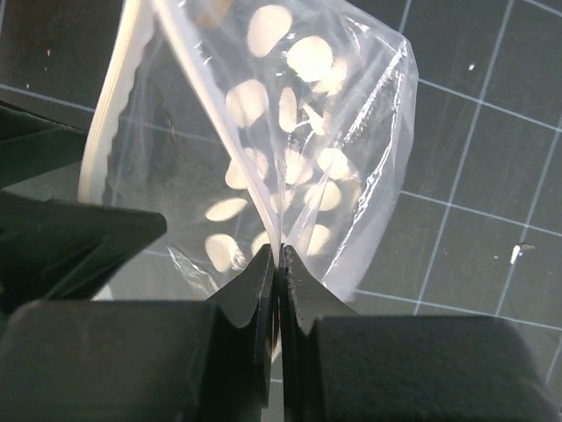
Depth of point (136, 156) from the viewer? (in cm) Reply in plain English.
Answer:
I'd say 30 cm.
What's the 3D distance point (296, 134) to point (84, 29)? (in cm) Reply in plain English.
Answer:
About 19 cm apart.
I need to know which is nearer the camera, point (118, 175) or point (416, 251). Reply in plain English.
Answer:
It's point (118, 175).
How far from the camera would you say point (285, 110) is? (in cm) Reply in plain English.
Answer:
I'd estimate 32 cm.
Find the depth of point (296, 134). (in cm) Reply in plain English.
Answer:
Close to 32 cm.
